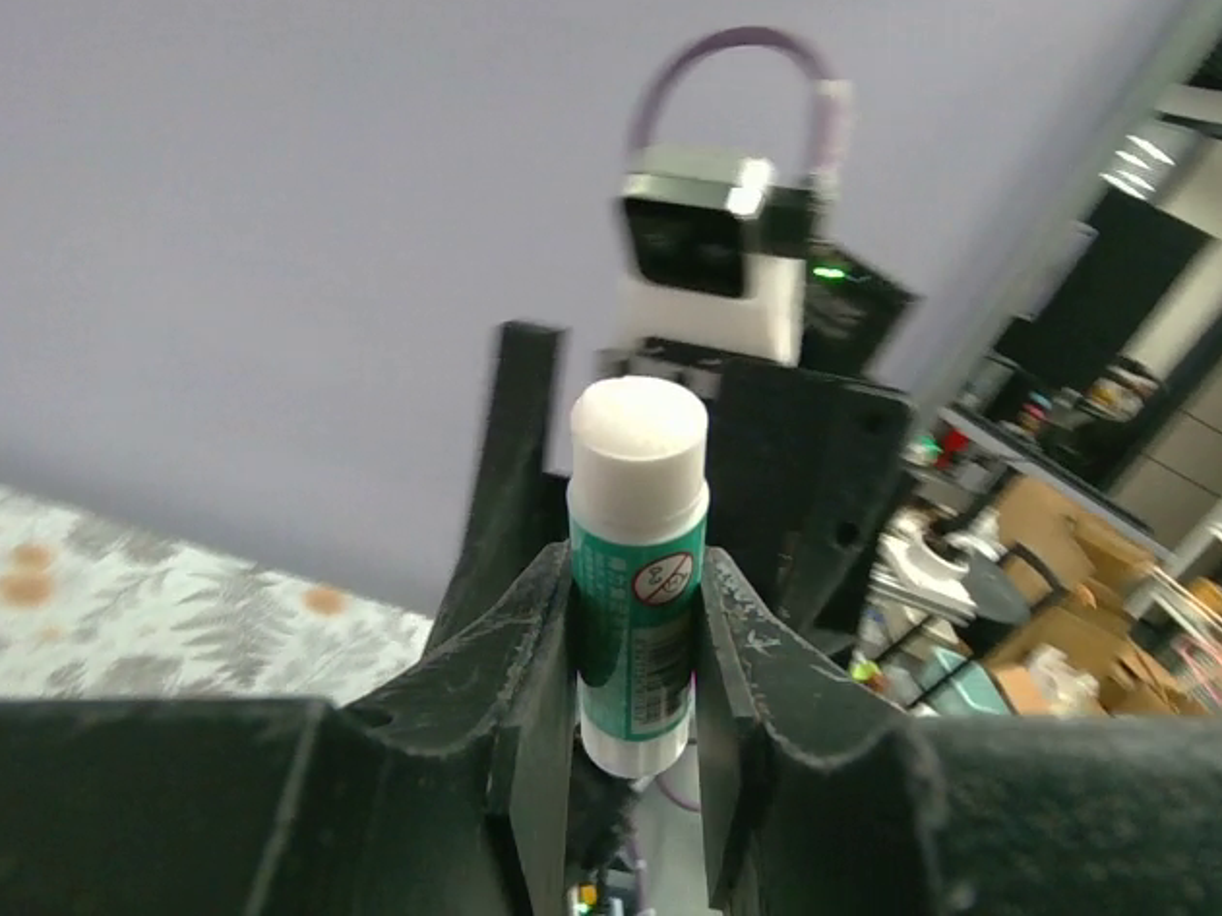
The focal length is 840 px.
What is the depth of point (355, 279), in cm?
72.7
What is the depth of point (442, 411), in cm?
79.8
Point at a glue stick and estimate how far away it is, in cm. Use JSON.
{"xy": [640, 494], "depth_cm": 10.6}
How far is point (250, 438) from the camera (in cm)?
78.3
